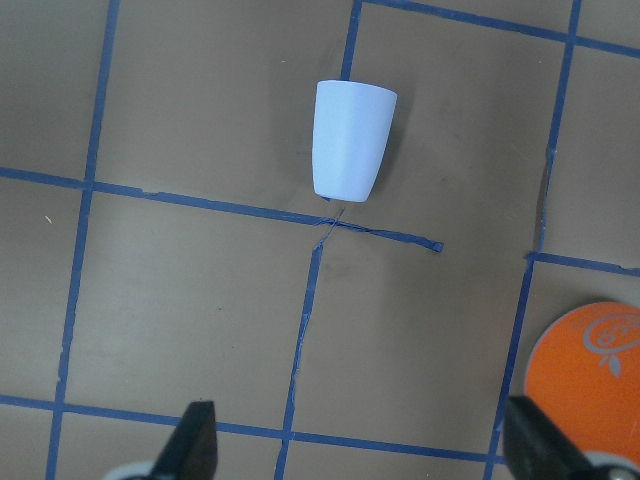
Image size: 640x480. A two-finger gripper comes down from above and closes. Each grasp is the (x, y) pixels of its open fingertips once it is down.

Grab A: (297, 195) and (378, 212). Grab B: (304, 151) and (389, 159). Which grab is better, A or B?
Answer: B

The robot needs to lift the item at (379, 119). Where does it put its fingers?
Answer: [[302, 139], [393, 153]]

